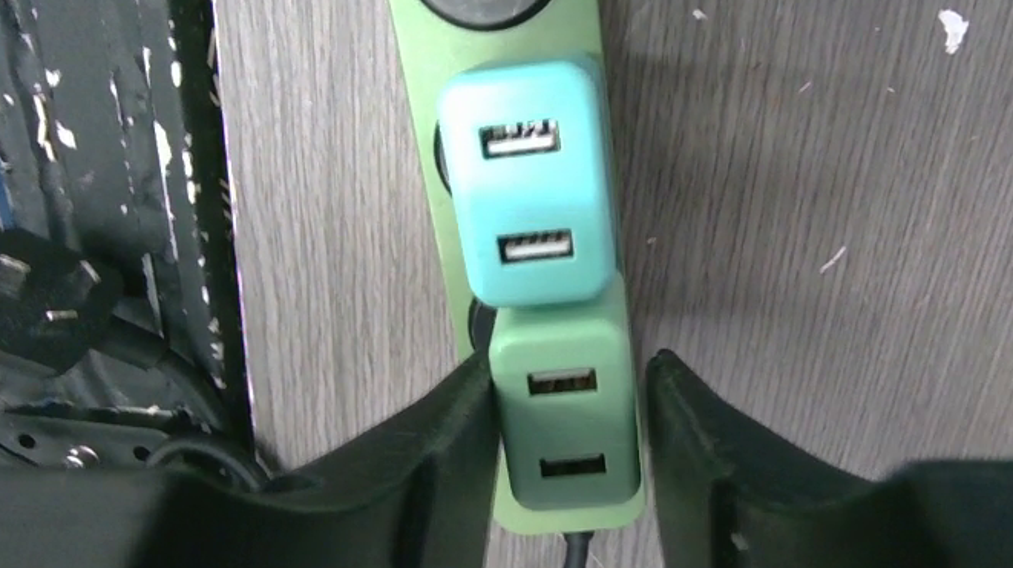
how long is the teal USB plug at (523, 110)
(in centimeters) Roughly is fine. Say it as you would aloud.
four centimetres
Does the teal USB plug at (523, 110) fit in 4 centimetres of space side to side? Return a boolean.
true
